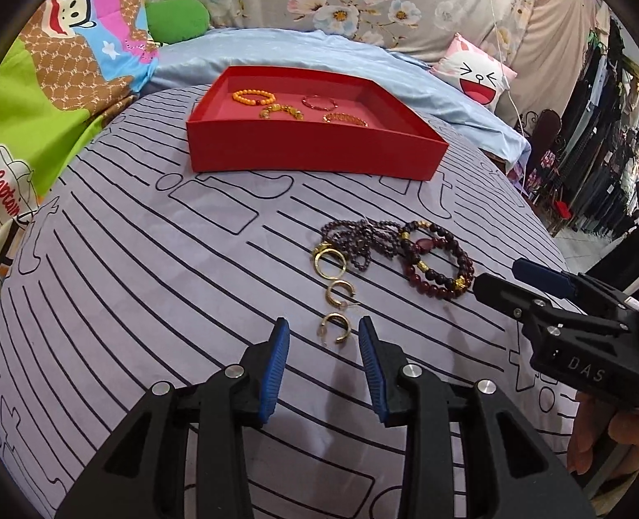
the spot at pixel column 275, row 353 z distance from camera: 91 millimetres.
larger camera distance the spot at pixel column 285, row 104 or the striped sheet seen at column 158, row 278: The spot at pixel column 285, row 104.
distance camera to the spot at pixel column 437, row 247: 195 millimetres.
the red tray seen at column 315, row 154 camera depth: 202 millimetres.
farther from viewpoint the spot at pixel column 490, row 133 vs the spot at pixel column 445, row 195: The spot at pixel column 490, row 133.
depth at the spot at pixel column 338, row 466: 92 millimetres.
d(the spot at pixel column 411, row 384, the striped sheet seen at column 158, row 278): 147 millimetres.
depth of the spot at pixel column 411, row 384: 70 millimetres.
